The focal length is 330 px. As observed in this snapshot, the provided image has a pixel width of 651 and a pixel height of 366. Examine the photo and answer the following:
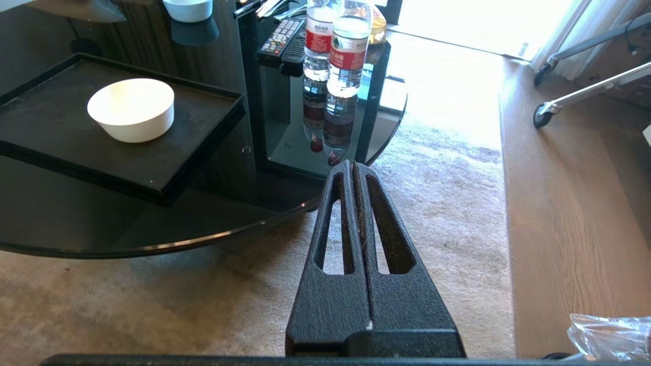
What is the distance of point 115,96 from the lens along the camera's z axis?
52.4 cm

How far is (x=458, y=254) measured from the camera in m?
0.927

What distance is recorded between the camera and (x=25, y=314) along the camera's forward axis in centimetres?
74.1

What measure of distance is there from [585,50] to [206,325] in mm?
1987

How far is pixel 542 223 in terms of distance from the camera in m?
1.035

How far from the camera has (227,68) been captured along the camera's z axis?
67.0cm

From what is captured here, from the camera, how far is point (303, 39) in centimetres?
74.6

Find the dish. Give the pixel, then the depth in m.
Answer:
(131, 109), 0.540 m

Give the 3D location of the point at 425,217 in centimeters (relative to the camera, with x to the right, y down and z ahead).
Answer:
(30.3, 10.5, 100.3)

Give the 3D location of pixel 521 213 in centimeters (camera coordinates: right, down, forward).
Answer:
(63.4, 9.8, 105.6)

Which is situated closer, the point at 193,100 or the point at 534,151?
the point at 193,100

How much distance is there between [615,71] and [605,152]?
547 millimetres

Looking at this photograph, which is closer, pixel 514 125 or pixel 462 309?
pixel 462 309

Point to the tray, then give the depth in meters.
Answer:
(40,122), 0.511 meters

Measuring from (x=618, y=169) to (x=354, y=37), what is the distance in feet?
4.204

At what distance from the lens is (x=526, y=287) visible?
0.884 meters

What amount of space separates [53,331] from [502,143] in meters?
1.500

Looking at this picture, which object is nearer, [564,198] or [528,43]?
[564,198]

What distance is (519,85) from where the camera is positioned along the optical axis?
1.587m
